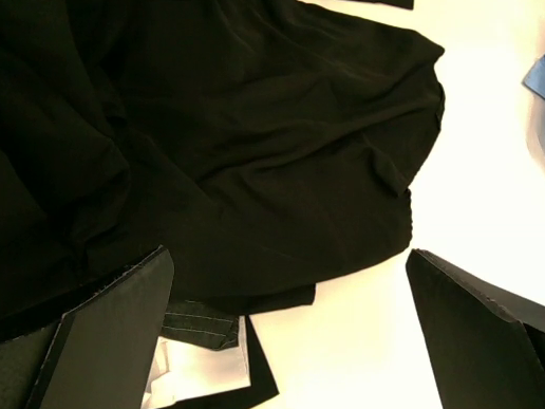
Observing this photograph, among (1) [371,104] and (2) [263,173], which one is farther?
(1) [371,104]

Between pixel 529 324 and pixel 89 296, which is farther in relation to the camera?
pixel 89 296

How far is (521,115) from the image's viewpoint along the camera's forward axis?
482 millimetres

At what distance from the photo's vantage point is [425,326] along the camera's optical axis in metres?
0.131

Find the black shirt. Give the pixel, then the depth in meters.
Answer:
(221,141), 0.365 meters

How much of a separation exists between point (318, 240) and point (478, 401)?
0.270 m

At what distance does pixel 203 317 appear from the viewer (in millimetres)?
325

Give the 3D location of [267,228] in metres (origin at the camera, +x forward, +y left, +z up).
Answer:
(0.356, 0.004, -0.021)

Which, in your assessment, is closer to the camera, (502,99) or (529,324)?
(529,324)

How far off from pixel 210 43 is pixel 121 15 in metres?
0.128

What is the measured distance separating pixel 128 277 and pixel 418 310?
0.309 ft

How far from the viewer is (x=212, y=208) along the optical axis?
0.346 meters

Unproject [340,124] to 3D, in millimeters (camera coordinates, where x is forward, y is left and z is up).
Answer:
(410, -68, 80)

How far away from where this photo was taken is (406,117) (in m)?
0.445

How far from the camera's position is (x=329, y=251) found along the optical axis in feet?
1.182

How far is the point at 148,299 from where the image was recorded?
0.127m

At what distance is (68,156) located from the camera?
20.7 centimetres

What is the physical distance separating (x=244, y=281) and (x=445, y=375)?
228mm
